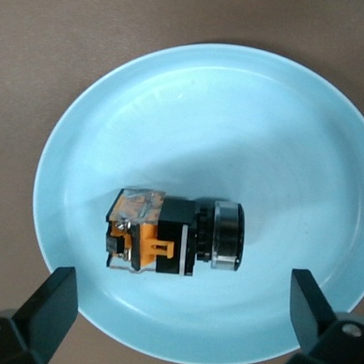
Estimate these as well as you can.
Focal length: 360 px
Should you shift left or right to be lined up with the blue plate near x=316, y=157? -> right
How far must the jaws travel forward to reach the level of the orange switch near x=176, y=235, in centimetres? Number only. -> 0.8
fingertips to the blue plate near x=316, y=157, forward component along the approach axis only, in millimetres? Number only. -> 28
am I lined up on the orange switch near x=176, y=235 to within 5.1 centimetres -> yep
